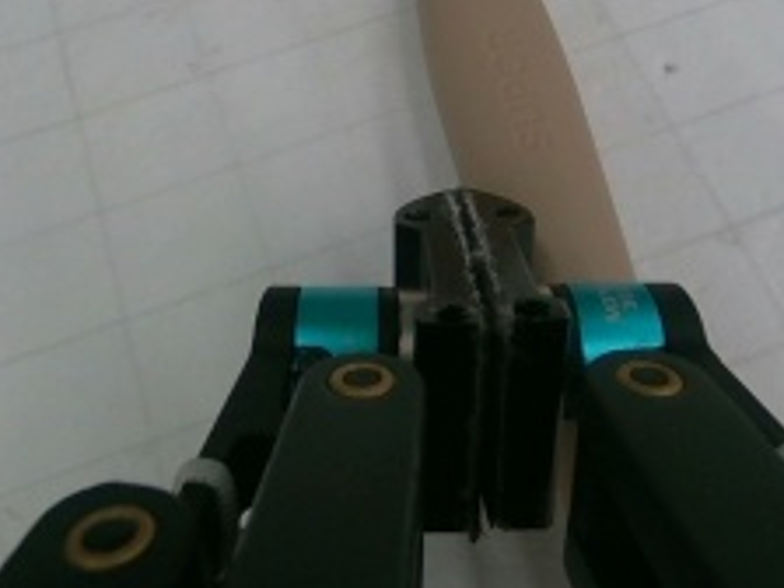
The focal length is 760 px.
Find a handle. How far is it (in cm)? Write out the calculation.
Position in the image: (516, 120)
Edges: (447, 126), (577, 85)
Apparent size = √((577 − 447)² + (126 − 85)²) = 136 px
Actual size ≈ 1.9 cm
Distance = focal length × actual size / apparent size = 760 × 1.9 / 136 = 10.6 cm
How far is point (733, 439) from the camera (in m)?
0.06
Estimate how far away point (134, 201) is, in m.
0.13
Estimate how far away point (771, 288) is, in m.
0.12
